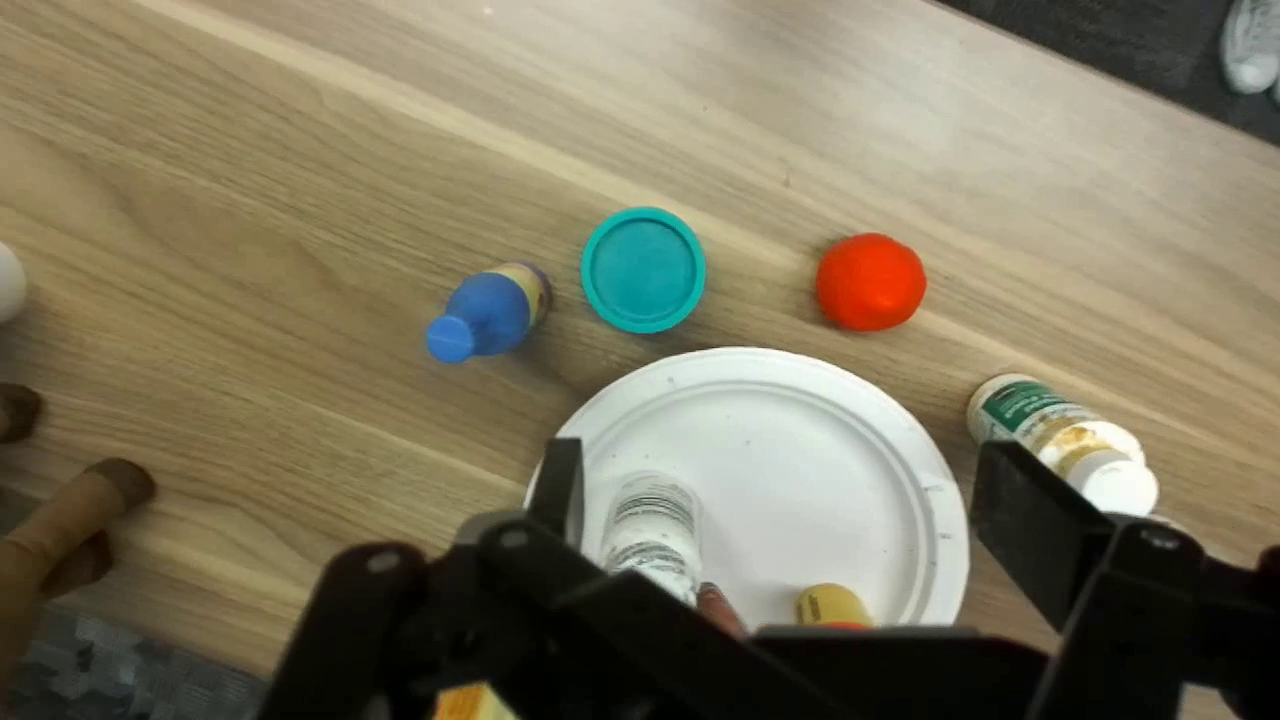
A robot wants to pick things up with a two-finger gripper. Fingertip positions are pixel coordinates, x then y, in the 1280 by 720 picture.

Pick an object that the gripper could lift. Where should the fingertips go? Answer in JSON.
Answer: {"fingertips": [[826, 342], [900, 217]]}

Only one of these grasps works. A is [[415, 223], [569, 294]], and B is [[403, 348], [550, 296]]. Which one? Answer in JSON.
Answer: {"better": "B", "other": "misses"}

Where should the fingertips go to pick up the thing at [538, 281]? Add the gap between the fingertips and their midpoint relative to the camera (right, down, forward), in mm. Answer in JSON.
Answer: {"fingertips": [[393, 296], [548, 355]], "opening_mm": 62, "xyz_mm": [-65, -15, 279]}

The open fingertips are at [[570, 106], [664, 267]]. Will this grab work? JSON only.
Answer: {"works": false, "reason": "finger_hits_object"}

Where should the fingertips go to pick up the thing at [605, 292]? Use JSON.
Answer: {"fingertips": [[604, 182], [683, 343]]}

